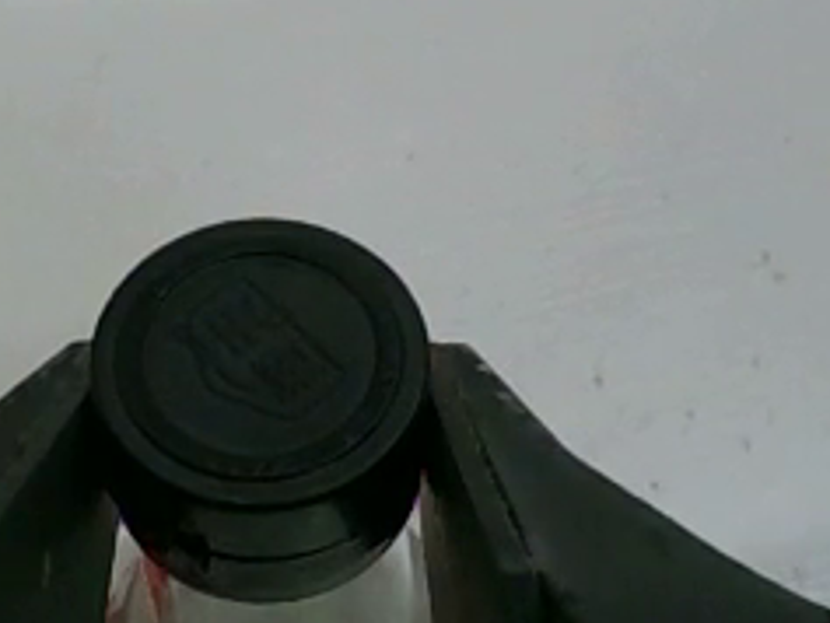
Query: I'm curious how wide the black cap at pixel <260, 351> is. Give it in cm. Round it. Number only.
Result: 3
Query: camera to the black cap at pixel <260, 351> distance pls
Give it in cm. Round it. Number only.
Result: 13
